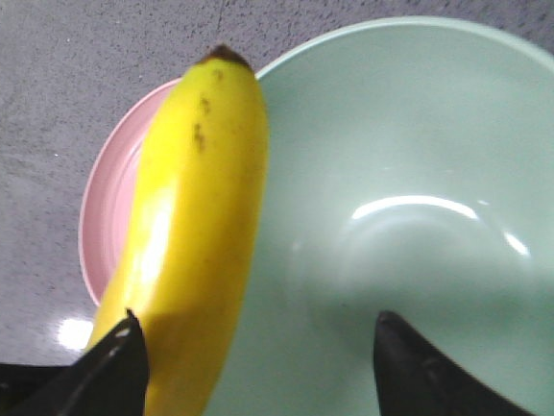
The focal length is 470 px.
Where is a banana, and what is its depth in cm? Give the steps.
Pixel: (181, 273)
Opposite edges: (146, 393), (238, 54)
Span in the image = √((238 - 146)² + (393 - 54)²) = 351 px
Actual span ≈ 9.3 cm
Depth = focal length × actual span / span in the image = 470 × 9.3 / 351 = 12.5 cm
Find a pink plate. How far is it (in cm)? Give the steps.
Pixel: (108, 191)
Opposite edges: (83, 278), (143, 98)
Span in the image = √((143 - 83)² + (278 - 98)²) = 190 px
Actual span ≈ 16.0 cm
Depth = focal length × actual span / span in the image = 470 × 16.0 / 190 = 39.6 cm
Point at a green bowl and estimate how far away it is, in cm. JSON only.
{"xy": [410, 201], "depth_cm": 25.0}
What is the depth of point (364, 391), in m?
0.231
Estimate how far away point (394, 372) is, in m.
0.096
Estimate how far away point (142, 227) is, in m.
0.124
